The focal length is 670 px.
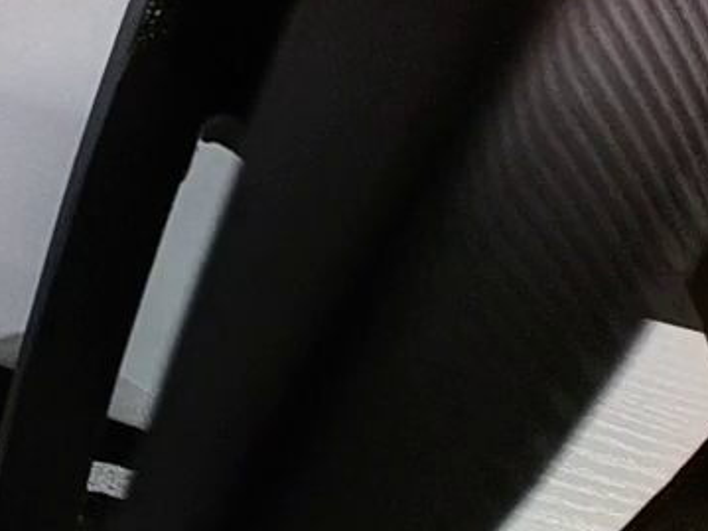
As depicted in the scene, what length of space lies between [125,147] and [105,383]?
0.079 ft

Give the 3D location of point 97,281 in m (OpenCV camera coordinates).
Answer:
(-0.025, 0.001, 0.062)

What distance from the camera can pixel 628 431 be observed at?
20.6cm

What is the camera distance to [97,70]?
9.42 inches

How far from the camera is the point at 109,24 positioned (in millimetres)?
254

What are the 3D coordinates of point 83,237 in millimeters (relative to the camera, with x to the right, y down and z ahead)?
(-26, -3, 61)

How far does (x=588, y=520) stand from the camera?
0.188 metres

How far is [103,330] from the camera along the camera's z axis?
63 millimetres

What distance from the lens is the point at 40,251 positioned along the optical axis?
0.641ft

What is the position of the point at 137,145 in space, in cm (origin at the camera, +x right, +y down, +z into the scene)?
(-2.1, -1.2, 6.4)

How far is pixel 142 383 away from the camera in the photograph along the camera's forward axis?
0.181 meters

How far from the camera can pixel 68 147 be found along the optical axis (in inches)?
8.58

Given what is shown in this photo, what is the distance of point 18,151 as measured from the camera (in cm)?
21.3
